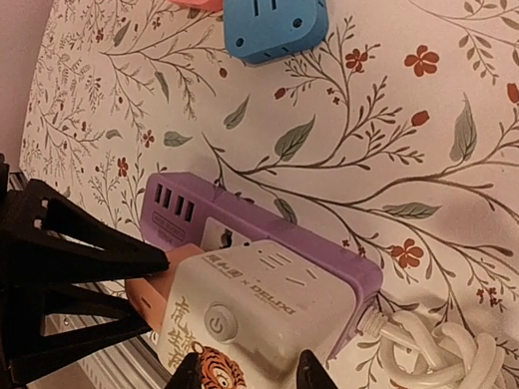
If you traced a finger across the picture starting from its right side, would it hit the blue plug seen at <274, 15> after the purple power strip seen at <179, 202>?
No.
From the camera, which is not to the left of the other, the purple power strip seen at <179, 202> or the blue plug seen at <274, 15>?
The blue plug.
